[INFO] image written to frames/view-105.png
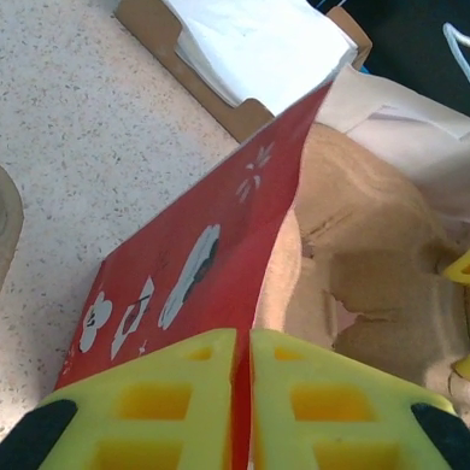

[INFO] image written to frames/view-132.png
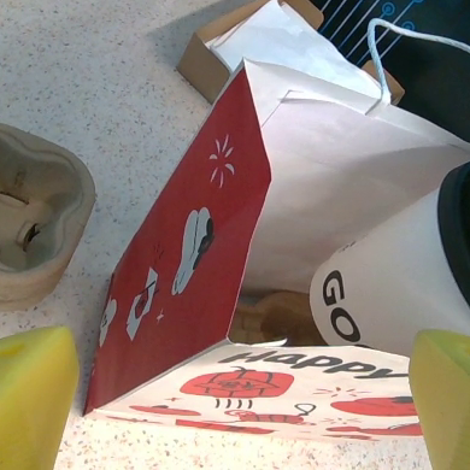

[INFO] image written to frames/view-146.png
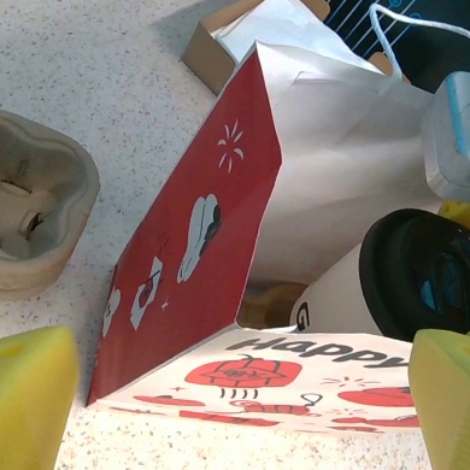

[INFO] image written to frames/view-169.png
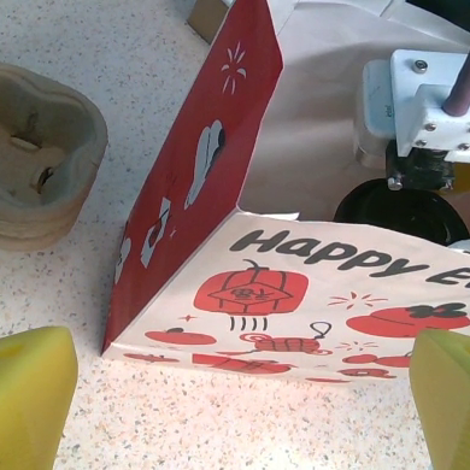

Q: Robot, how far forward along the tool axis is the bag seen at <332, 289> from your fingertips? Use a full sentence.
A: The forward distance from the fingertips along the approach axis to the bag seen at <332, 289> is 7.4 centimeters.
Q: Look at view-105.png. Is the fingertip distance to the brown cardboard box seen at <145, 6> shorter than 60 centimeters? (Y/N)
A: Y
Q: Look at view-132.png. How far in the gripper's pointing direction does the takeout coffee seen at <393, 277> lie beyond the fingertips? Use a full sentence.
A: The takeout coffee seen at <393, 277> lies ahead of the gripper tips, along the gripper axis, by 9.8 centimeters.
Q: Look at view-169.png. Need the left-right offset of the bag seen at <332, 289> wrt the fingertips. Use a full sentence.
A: In the left-right direction, the bag seen at <332, 289> is displaced from the claw by 3.4 centimeters right.
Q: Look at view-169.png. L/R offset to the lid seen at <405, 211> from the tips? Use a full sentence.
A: The sideways correction needed to align the end effector with the lid seen at <405, 211> is 9.4 centimeters right.
